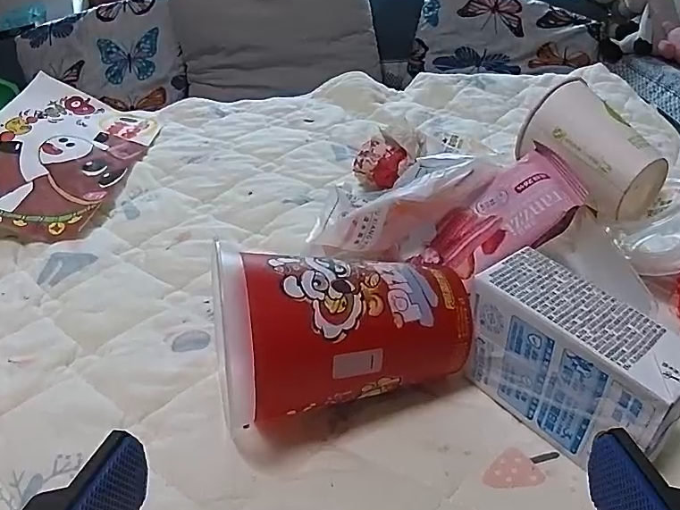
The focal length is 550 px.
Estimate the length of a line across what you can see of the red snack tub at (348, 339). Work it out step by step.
True size ≈ 11.5 cm
Edges: (217, 337), (465, 363)
Size in pixels = √((465 - 217)² + (363 - 337)²) = 249 px
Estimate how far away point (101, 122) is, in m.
0.564
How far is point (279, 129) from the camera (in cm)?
57.0
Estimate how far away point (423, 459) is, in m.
0.241
